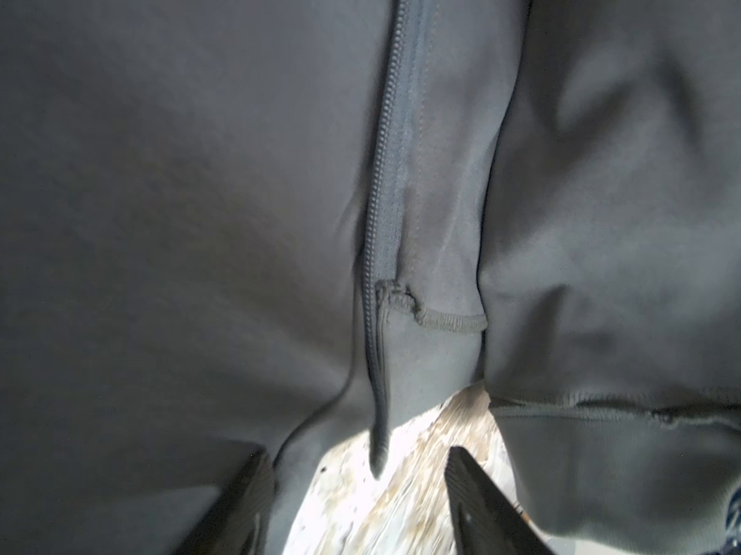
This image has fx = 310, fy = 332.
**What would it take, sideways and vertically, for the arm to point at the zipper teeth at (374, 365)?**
0.3 inches right / 0.4 inches up

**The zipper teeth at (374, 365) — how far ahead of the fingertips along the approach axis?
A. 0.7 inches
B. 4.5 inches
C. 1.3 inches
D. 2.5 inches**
C

